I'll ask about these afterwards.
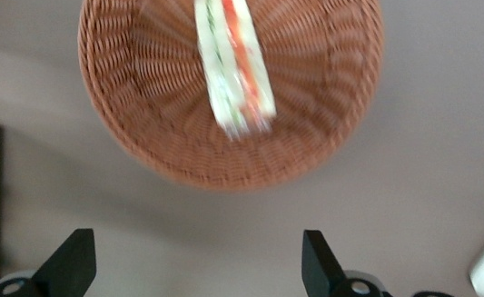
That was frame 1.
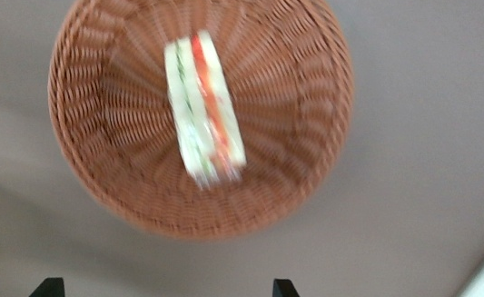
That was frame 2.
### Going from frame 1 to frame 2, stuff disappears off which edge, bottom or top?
Bottom.

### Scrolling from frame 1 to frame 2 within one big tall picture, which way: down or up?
Up.

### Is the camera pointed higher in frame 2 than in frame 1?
Yes.

